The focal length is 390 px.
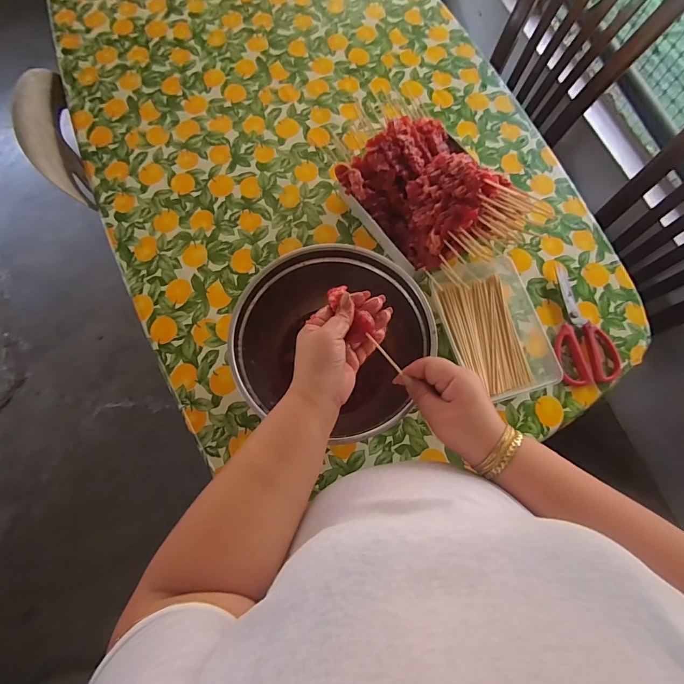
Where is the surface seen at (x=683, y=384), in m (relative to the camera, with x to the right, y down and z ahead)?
(0.964, 0.121, 1.098)

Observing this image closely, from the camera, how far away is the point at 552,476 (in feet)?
1.202

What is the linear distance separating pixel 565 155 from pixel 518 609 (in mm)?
1320

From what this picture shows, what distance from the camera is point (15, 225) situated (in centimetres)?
146.9

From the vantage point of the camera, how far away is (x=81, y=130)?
782 millimetres

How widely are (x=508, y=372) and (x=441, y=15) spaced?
33.13 inches

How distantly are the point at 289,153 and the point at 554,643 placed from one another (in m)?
0.813

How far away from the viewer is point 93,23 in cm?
85.2

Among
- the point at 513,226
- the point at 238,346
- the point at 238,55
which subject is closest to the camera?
the point at 238,346

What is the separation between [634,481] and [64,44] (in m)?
2.017

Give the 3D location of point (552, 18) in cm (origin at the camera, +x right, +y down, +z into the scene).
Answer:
(56.8, -87.1, 104.7)

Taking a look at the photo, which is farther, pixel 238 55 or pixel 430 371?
pixel 238 55

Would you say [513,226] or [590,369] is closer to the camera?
[590,369]

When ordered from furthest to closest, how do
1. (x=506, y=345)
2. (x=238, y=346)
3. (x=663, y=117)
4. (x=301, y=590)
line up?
(x=663, y=117) > (x=506, y=345) > (x=238, y=346) > (x=301, y=590)

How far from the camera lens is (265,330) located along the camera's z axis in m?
0.597

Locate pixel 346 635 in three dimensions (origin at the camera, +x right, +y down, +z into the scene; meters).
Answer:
(0.002, 0.144, 0.190)

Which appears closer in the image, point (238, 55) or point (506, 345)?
point (506, 345)

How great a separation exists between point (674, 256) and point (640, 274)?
89 mm

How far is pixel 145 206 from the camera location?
0.736 m

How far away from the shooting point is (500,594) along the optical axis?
0.202 metres

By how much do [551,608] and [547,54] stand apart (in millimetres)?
1373

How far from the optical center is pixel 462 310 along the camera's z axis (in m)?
0.660

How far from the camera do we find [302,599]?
208mm
